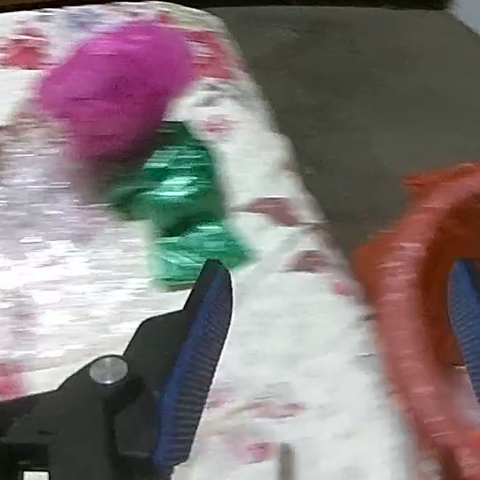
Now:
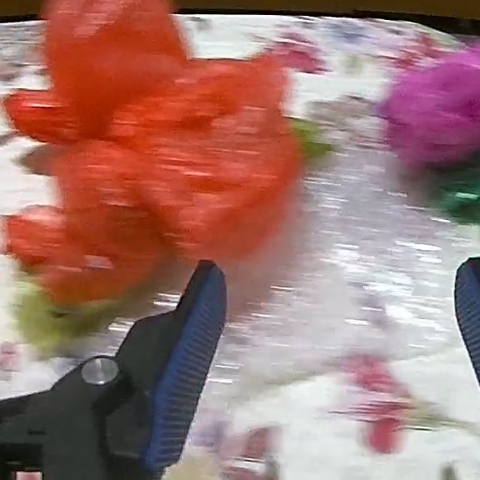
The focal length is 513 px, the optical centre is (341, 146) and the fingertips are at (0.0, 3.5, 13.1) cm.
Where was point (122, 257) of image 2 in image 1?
out of view
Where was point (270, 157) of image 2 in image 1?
out of view
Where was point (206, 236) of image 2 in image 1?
out of view
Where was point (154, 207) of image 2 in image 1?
out of view
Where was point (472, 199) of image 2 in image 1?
[129, 192]
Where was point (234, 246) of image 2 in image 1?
out of view
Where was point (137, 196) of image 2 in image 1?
out of view
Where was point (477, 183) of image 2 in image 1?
[137, 174]
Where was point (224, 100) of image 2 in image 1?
out of view
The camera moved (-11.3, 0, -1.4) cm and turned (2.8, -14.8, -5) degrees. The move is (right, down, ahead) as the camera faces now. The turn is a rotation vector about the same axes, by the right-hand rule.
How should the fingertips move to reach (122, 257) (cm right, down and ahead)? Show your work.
In image 1: out of view, so can't triangulate
Estimated depth ≈ 17.9 cm
Right of the camera ≈ -8.4 cm
Down from the camera ≈ 4.2 cm
From the fingertips = (right, down, depth) − fingertips = (-8.4, 4.2, 17.9) − (0.0, 3.5, 13.1) = (-8.4, 0.7, 4.8) cm
Is that point where the fingertips would close? no
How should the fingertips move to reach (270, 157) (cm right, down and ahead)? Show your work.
In image 1: out of view, so can't triangulate
Estimated depth ≈ 21.4 cm
Right of the camera = (x − centre x) × depth / focal length = (270 − 341) × 21.4 / 513 = -3.0 cm
Down from the camera = (y − centre y) × depth / focal length = (157 − 146) × 21.4 / 513 = 0.5 cm
From the fingertips = (right, down, depth) − fingertips = (-3.0, 0.5, 21.4) − (0.0, 3.5, 13.1) = (-3.0, -3.0, 8.3) cm
Is that point where the fingertips would close? no
